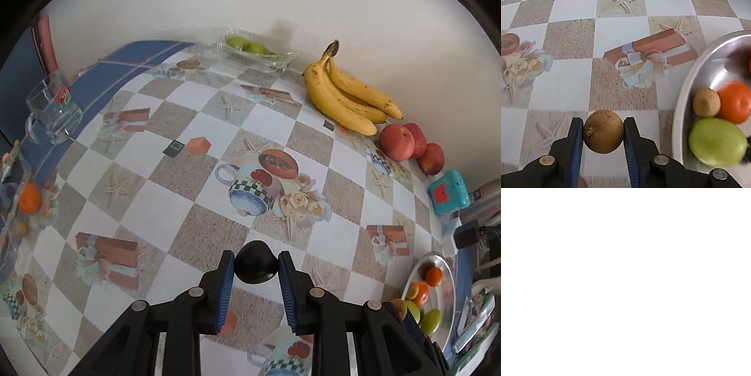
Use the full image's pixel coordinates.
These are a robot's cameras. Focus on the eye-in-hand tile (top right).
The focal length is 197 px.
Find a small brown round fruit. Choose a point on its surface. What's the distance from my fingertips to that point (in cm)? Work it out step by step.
Where the fingertips would meet: pixel (602, 127), depth ≈ 12.9 cm
Small brown round fruit: pixel (604, 131), depth ≈ 10.4 cm
Forward = object depth − fingertip depth = 10.4 − 12.9 = -2.5 cm
Right of the fingertips ≈ 0.1 cm
Down from the fingertips ≈ -0.5 cm
Distance = √(forward² + right² + down²) = √((-2.5)² + 0.1² + (-0.5)²) = 2.6 cm
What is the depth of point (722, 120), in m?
0.130
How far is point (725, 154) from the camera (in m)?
0.117
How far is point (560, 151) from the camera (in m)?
0.084
